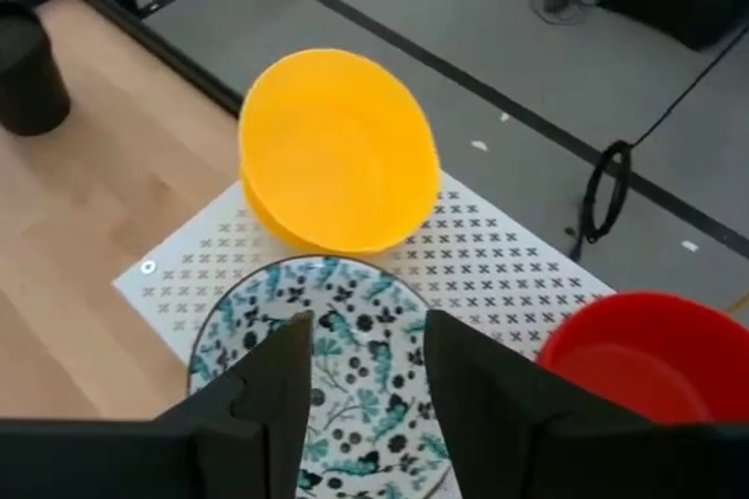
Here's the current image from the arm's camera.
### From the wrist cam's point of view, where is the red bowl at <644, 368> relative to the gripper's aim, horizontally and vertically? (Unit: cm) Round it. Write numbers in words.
right by seventeen centimetres, down by nine centimetres

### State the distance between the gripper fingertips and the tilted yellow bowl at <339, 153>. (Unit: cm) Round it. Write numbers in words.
twenty-one centimetres

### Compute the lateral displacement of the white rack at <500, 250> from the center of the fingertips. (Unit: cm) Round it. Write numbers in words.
right by eleven centimetres

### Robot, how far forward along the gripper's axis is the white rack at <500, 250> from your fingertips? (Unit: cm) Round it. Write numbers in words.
eighteen centimetres

